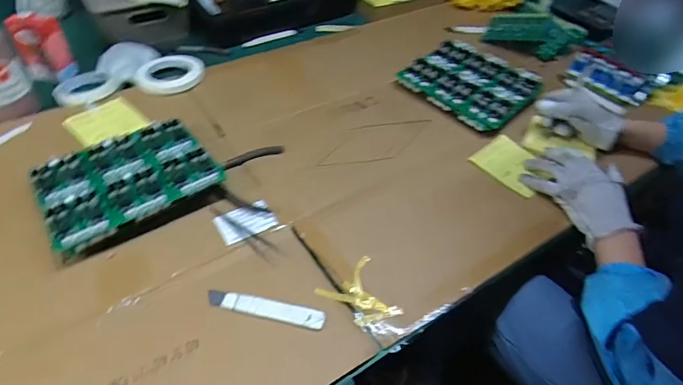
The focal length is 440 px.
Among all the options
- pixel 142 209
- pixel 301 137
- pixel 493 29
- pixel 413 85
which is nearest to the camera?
pixel 142 209

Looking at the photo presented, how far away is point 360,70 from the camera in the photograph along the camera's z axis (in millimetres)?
811

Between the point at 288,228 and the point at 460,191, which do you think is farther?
the point at 460,191

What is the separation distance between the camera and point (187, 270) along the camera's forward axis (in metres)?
0.52

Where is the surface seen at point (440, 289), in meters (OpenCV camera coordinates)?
(0.121, 0.118, 0.535)

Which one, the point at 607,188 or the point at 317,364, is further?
the point at 607,188

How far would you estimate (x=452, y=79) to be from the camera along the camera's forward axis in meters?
0.76

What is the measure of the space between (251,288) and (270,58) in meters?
0.48

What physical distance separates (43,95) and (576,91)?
0.86m

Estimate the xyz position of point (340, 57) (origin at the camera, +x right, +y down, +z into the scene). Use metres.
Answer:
(-0.002, -0.255, 0.828)

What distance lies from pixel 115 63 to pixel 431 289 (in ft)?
2.21

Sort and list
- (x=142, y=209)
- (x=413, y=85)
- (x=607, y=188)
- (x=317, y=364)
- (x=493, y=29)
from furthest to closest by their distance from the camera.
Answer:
(x=493, y=29), (x=413, y=85), (x=607, y=188), (x=142, y=209), (x=317, y=364)

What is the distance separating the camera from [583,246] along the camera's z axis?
590 millimetres

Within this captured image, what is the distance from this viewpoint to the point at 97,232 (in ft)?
1.67

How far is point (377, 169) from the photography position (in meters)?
0.67

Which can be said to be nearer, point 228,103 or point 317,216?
point 317,216

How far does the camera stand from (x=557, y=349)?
58.0 centimetres

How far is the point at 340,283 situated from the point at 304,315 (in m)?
0.06

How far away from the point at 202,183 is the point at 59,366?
0.807ft

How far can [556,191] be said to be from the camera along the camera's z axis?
0.61 meters

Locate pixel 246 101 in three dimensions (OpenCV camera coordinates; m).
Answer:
(-0.161, -0.154, 0.742)

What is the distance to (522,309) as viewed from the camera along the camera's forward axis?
614mm

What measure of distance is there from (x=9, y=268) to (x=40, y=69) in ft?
1.35
